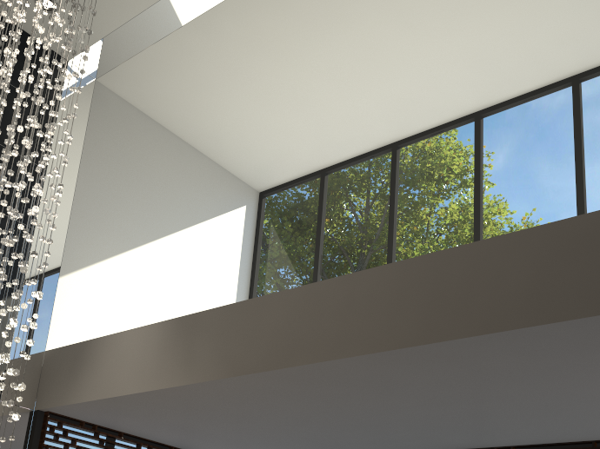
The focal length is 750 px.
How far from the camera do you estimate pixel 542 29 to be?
248 inches

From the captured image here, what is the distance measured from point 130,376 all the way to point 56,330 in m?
1.29

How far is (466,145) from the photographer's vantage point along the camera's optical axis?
7163 millimetres

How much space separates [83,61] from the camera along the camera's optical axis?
22.9 ft

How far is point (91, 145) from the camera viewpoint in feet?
22.7

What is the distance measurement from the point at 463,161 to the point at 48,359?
4.04 meters

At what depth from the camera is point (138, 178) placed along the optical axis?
7.27m

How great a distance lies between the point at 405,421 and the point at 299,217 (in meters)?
3.46

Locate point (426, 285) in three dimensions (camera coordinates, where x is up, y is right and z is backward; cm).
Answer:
(-31, 64, -387)

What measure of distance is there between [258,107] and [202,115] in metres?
0.58

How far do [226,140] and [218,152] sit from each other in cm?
24

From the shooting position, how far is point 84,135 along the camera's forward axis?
6889mm

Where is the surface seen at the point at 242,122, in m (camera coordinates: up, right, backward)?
(0.97, -0.57, -7.59)

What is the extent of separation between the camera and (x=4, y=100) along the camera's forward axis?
489 centimetres

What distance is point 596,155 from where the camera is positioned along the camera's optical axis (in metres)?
6.29

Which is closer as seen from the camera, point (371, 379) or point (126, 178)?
point (371, 379)

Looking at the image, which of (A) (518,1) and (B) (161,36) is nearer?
(A) (518,1)

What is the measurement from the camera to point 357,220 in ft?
25.0

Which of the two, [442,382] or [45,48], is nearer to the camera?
[442,382]

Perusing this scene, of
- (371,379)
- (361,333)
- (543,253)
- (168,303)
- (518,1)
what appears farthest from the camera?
(168,303)

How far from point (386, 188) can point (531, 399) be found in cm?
347

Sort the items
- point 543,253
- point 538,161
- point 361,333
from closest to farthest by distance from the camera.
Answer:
point 543,253, point 361,333, point 538,161

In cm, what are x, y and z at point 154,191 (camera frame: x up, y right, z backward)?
(31, -141, -739)
